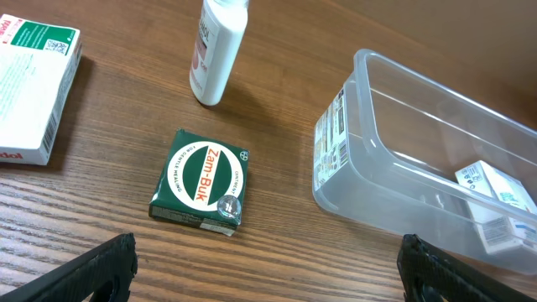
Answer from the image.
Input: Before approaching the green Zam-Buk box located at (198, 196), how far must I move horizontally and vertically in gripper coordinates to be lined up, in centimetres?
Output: The sideways and vertical offset from the gripper's axis to the green Zam-Buk box located at (198, 196) is 5 cm to the left and 4 cm down.
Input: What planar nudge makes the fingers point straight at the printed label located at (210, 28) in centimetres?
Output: Approximately 4 cm to the left and 6 cm up.
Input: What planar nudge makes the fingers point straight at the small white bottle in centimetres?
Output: Approximately 5 cm to the left and 4 cm up.
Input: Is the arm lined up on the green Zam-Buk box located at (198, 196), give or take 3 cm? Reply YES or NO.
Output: NO
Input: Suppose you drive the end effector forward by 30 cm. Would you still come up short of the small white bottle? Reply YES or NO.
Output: NO
